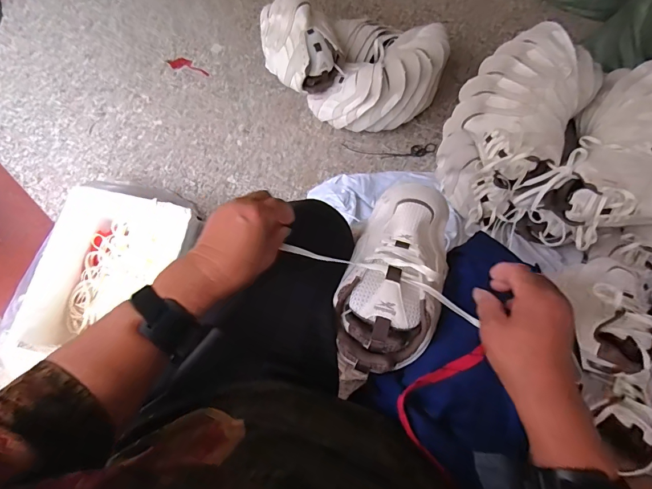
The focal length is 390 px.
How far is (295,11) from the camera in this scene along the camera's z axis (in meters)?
0.821

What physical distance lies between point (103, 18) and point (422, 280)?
1.167m

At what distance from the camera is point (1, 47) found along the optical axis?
3.243 ft

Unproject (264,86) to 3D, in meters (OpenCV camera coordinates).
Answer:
(-0.170, -0.429, 1.039)

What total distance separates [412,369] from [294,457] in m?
0.188

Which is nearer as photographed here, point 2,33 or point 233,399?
point 233,399

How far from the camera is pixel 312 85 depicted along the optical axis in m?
0.892

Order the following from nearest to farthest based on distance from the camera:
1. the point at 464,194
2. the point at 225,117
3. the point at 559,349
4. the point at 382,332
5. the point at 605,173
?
1. the point at 559,349
2. the point at 382,332
3. the point at 605,173
4. the point at 464,194
5. the point at 225,117

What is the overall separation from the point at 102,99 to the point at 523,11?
1230mm

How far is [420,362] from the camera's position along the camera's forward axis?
42.6 centimetres

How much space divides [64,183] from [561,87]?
1.103 meters

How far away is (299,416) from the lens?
33.0cm

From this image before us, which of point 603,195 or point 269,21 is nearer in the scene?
point 603,195

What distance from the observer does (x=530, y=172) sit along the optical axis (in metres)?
0.771

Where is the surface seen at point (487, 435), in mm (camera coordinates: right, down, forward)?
(146, 175, 372)

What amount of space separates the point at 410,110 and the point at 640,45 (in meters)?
0.544

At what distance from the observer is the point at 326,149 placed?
3.269ft

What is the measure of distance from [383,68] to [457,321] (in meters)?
0.638

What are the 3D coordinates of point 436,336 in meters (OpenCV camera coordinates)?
(0.118, 0.100, 0.434)

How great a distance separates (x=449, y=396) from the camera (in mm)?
390

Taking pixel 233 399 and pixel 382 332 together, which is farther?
pixel 382 332

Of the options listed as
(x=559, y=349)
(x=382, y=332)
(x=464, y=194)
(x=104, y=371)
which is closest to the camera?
(x=104, y=371)

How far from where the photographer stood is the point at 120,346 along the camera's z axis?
29.9 cm
